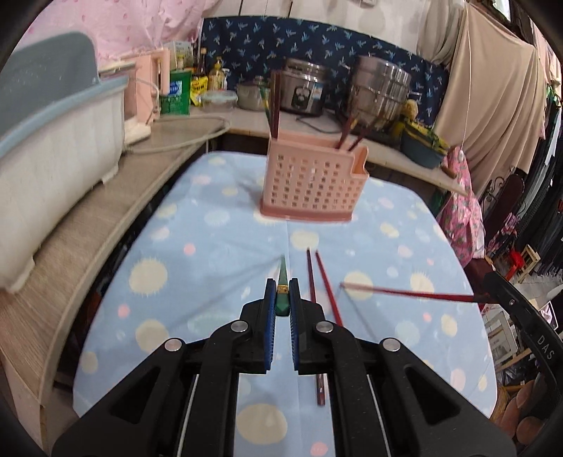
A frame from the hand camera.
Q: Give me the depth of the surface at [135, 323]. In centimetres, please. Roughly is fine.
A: The surface at [135, 323] sits about 21cm away.
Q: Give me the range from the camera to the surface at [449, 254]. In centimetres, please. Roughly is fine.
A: It's 41cm away.
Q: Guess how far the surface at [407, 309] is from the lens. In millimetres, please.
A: 290mm from the camera.
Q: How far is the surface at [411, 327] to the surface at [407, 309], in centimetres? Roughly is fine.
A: Roughly 3cm.
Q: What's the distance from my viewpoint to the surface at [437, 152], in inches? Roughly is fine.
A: 27in or so.
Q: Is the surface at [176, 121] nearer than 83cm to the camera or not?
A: yes
